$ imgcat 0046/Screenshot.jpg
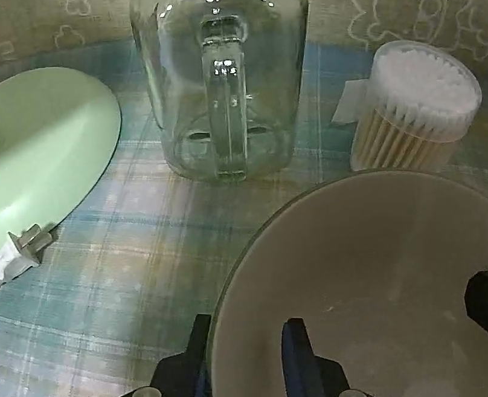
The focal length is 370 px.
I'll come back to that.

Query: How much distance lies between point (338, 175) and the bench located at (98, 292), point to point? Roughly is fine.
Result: 0.15m
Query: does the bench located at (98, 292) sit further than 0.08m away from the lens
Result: yes
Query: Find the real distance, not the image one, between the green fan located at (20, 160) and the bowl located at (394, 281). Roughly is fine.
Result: 0.22m
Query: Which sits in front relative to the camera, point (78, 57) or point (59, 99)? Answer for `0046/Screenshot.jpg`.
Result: point (59, 99)
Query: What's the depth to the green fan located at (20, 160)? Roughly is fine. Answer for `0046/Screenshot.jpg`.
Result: 0.21m
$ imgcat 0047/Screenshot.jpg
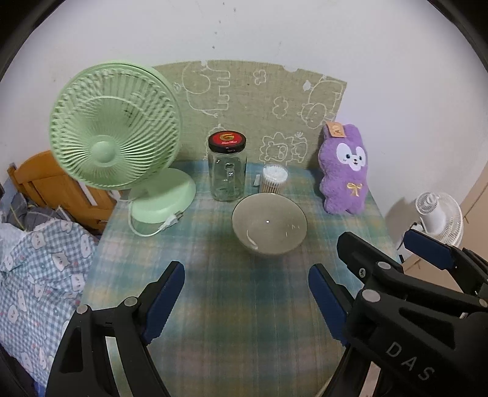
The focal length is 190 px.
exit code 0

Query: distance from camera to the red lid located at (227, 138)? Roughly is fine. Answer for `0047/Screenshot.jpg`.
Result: 0.34m
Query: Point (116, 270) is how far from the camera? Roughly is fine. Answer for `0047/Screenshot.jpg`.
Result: 0.29m
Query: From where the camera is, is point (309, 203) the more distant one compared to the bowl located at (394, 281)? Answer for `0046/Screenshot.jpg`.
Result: no
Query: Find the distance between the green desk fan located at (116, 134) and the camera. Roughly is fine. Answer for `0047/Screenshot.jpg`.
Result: 0.18m
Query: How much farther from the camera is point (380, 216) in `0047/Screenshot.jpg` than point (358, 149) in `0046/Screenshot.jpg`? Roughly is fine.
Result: 0.23m
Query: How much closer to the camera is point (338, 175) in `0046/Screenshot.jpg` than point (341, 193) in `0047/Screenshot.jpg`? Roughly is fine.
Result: 0.17m
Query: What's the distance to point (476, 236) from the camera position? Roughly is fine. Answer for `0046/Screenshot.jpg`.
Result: 0.12m
